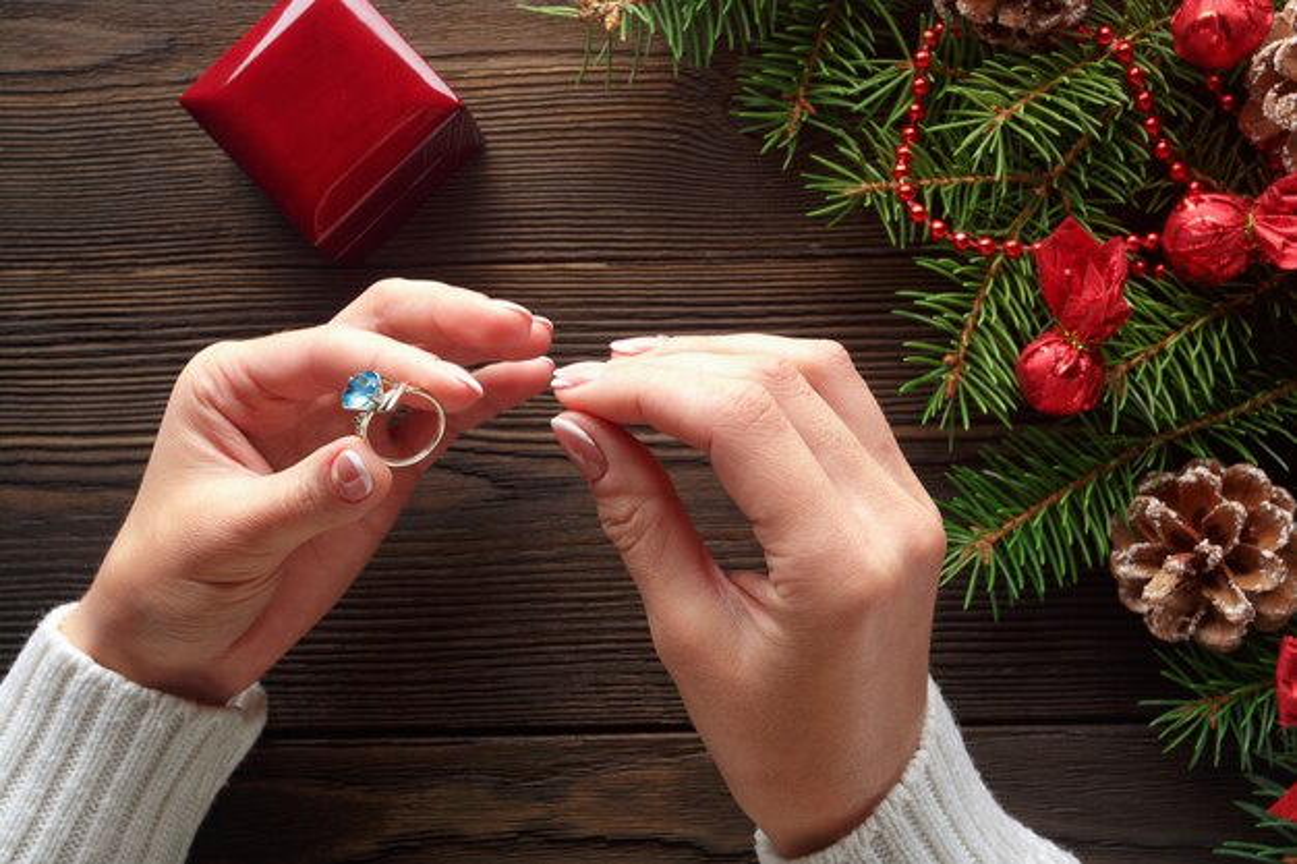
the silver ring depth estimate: 20 in
